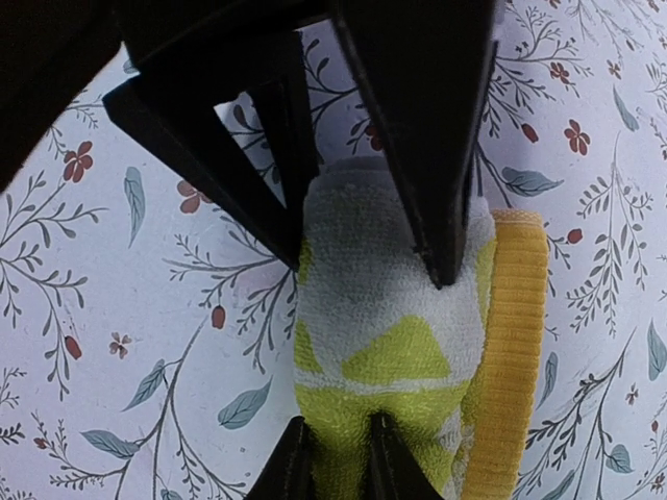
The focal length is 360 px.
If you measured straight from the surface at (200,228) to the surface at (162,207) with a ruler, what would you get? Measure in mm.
approximately 19 mm
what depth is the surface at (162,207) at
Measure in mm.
approximately 125 mm
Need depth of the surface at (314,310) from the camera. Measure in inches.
approximately 3.5 in
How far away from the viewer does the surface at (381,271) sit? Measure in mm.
approximately 85 mm
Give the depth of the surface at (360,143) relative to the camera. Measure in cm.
approximately 13.0 cm
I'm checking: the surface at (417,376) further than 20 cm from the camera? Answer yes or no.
no
